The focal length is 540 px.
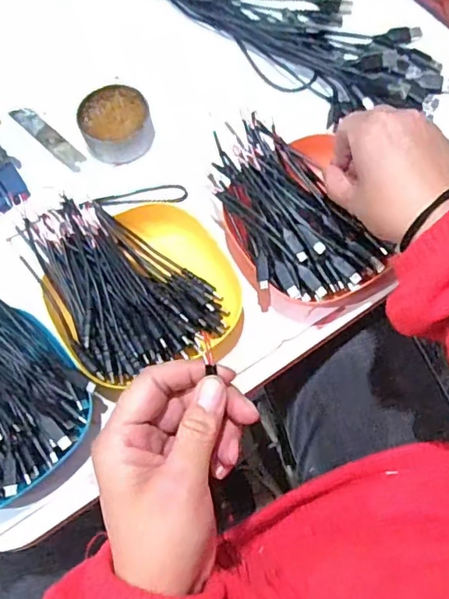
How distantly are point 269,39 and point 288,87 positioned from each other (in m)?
0.054

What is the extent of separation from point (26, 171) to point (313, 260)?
272mm

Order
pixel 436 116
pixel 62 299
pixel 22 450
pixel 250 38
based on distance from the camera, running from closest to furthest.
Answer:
pixel 22 450 < pixel 62 299 < pixel 436 116 < pixel 250 38

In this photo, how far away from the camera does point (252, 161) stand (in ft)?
1.466

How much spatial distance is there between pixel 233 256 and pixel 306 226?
2.57 inches

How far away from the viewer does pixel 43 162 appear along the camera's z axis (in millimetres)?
515

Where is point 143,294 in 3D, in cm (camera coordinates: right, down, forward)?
(-6.0, -0.2, 41.2)

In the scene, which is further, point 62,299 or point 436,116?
point 436,116

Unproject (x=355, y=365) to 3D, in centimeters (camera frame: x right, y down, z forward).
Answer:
(11.3, 5.7, 46.0)

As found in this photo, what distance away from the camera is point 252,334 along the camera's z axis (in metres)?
0.428

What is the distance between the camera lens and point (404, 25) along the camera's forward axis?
553 mm

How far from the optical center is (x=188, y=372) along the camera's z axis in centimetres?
28.6

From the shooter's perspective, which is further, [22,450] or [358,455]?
[358,455]

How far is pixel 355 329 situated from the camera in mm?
461

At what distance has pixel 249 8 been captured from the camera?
1.860ft

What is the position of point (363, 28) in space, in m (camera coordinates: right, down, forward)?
(0.135, -0.256, 0.558)

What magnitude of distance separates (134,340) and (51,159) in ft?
0.702

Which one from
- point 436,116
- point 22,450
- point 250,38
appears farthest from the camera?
point 250,38

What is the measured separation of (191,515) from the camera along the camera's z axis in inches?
10.04

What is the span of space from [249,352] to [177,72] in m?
0.297

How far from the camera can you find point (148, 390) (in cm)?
28.2

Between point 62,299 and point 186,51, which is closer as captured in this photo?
point 62,299

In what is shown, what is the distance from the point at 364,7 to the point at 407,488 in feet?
1.486
